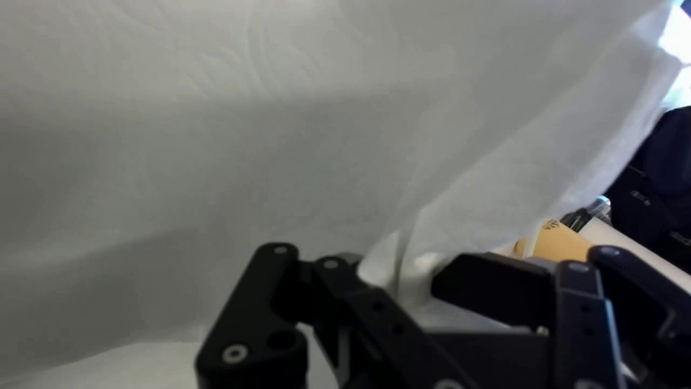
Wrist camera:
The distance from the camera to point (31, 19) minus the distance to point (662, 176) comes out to -0.711 m.
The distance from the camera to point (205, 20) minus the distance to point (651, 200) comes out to -0.700 m.
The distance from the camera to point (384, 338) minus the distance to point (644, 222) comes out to -0.793 m.
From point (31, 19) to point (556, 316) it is 0.172 m.
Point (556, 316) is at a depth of 0.089 m.
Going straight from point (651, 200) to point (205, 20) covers 1.004 m.
